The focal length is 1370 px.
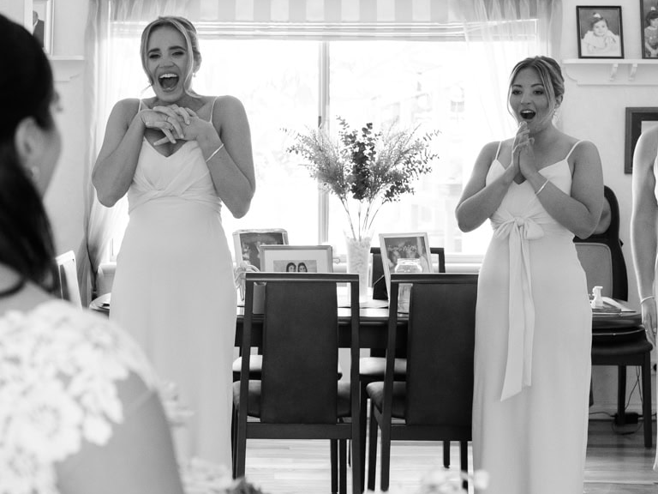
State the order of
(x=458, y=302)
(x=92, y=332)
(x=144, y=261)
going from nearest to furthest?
(x=92, y=332) < (x=144, y=261) < (x=458, y=302)

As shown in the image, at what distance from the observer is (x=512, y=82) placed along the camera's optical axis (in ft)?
13.0

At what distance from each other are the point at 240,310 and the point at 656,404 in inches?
111

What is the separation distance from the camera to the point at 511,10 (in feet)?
24.1

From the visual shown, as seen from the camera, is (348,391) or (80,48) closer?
(348,391)

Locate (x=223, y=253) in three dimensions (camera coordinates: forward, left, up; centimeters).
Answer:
(390, 30, -2)

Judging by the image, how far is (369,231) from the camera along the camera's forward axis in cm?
727

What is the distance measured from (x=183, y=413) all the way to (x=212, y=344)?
253cm

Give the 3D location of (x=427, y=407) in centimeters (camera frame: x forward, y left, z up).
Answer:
(462, -33, -54)

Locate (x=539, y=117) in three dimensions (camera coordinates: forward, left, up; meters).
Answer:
(4.03, -0.62, 0.38)

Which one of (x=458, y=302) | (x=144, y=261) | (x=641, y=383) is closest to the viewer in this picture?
(x=144, y=261)

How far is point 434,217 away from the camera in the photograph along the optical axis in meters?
7.57

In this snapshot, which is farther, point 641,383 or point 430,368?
point 641,383

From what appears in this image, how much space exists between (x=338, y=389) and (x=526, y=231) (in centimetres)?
118

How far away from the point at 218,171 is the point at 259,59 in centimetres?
387

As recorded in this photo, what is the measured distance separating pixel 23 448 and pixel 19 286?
138mm

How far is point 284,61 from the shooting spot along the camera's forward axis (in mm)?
7574

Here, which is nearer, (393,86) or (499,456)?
(499,456)

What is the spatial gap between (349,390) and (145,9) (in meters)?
3.20

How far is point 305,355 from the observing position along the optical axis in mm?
4758

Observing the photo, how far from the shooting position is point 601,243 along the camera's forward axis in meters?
7.09

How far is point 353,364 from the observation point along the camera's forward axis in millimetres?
4892

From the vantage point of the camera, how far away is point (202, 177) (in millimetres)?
3833
